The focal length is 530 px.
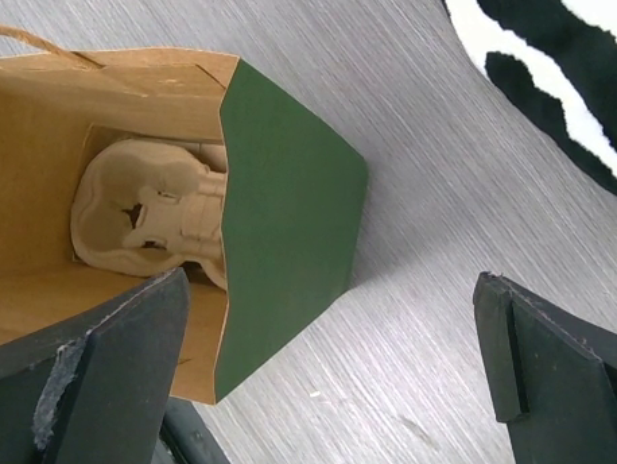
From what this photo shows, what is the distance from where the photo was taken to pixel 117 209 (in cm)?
44.1

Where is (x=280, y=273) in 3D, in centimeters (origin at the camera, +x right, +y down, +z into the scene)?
(-1.1, 1.7, 21.8)

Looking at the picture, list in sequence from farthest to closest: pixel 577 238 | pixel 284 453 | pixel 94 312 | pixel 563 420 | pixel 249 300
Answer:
1. pixel 284 453
2. pixel 577 238
3. pixel 249 300
4. pixel 94 312
5. pixel 563 420

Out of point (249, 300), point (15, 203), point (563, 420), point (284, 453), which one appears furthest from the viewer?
point (284, 453)

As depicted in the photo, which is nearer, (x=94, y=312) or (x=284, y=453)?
(x=94, y=312)

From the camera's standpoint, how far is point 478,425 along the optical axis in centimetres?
40.7

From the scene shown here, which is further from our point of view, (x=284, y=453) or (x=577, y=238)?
(x=284, y=453)

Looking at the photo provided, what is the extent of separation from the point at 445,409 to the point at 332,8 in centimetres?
33.5

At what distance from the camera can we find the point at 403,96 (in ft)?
1.37

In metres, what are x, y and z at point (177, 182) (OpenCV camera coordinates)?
(-0.106, -0.040, 0.435)

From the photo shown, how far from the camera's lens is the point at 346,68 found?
16.77 inches

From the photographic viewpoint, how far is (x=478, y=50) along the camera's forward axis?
15.45 inches

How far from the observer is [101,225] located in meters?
0.43

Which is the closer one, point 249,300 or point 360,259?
point 249,300

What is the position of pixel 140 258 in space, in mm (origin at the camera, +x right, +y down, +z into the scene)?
(-130, 20, 421)

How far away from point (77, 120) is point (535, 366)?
15.10 inches

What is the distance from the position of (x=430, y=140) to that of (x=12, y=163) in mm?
295

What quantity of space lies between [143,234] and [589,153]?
1.161 ft

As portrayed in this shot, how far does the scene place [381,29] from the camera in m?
0.42

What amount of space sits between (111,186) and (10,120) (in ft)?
0.34

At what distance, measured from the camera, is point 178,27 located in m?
0.46

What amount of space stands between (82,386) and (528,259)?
1.209 feet

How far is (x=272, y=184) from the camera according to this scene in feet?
0.65
